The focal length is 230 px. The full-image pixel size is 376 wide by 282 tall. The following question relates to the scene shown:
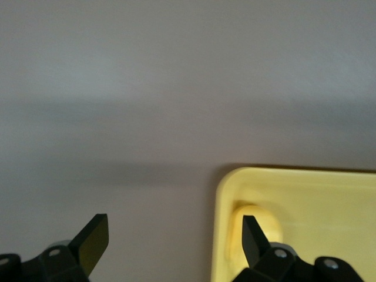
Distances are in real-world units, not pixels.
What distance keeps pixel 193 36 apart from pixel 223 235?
10.07 inches

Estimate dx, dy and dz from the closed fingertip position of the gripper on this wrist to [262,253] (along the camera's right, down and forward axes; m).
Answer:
(0.047, -0.008, -0.052)

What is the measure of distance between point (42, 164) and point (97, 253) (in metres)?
0.250

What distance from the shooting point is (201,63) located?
275 millimetres

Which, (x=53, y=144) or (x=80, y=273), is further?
(x=53, y=144)

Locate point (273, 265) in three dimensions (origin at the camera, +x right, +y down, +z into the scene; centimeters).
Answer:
(3.5, 5.2, 9.6)

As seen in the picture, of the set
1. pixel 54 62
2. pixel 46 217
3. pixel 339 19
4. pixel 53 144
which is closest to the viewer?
pixel 339 19

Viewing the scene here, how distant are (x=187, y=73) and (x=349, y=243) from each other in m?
0.309

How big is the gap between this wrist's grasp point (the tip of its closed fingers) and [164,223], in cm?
16.9

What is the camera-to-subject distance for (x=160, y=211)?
0.320m

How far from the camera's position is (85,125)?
1.006ft

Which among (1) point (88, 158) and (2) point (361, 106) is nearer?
(2) point (361, 106)

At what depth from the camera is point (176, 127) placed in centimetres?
29.3

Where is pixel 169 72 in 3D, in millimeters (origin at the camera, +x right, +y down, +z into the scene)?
(-26, -88, 281)

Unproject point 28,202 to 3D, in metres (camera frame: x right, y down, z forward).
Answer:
(-0.243, 0.089, 0.341)

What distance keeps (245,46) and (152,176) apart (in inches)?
7.95

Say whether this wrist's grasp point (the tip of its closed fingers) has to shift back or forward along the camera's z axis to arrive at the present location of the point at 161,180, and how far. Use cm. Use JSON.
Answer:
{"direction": "forward", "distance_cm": 14.6}

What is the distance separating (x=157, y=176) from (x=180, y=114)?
3.56 inches

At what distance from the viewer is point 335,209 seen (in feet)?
0.968

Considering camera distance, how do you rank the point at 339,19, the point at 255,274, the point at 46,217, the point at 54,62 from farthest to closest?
the point at 46,217 → the point at 54,62 → the point at 339,19 → the point at 255,274

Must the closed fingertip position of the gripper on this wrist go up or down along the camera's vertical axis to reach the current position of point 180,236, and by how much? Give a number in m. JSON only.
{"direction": "down", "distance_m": 0.070}

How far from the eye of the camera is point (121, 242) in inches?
13.25

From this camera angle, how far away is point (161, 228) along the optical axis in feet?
1.066

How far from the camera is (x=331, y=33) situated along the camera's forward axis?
0.833 ft

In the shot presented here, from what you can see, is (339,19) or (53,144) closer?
(339,19)

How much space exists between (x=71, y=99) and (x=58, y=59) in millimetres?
54

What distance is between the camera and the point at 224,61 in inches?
10.68
